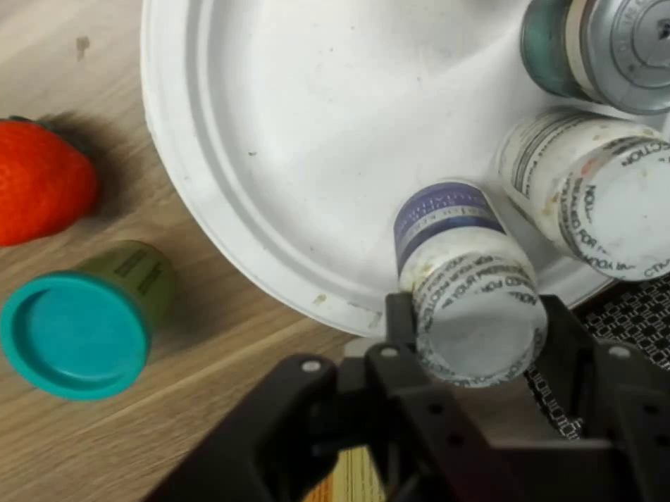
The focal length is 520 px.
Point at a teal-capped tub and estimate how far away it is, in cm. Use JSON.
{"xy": [75, 334], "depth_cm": 19.0}
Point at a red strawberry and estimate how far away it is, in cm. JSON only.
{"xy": [22, 179], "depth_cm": 17.8}
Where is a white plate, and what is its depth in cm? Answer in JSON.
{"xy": [320, 140], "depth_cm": 21.4}
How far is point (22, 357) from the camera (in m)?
0.189
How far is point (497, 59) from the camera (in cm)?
20.4
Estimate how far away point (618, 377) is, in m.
0.112
